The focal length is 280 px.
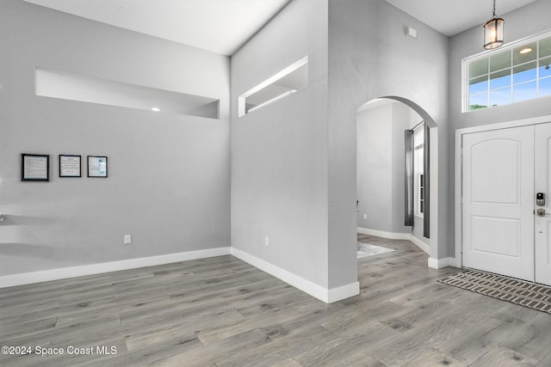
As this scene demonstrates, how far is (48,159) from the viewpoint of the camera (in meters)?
3.72

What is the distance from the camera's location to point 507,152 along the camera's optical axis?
3738 mm

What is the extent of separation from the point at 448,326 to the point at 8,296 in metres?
4.58

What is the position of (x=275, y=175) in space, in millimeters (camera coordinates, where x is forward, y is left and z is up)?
(3947, 6, 108)

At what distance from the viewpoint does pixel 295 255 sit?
3533 millimetres

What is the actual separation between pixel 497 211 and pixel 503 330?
1.98 m

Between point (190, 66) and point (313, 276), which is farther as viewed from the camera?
point (190, 66)

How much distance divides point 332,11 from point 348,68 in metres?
0.60

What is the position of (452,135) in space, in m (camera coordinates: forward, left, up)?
(4.32, -2.69, 0.73)

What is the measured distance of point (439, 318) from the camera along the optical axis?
2662mm

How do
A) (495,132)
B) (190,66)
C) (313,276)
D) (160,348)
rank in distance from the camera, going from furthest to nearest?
(190,66) > (495,132) > (313,276) > (160,348)

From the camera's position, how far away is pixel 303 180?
3.42 m

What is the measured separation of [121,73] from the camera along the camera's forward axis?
13.9 ft

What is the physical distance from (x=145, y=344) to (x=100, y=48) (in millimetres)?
3987

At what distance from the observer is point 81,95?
560 cm

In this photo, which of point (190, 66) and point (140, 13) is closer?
point (140, 13)

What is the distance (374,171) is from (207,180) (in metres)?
4.32

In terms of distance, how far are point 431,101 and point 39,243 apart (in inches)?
224

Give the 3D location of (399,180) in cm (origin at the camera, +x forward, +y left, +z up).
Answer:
(671, -294, 6)

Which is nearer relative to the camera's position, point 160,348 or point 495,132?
point 160,348

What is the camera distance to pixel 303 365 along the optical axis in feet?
6.48

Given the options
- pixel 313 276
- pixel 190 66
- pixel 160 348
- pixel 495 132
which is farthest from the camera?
pixel 190 66

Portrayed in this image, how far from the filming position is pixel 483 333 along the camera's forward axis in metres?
2.40
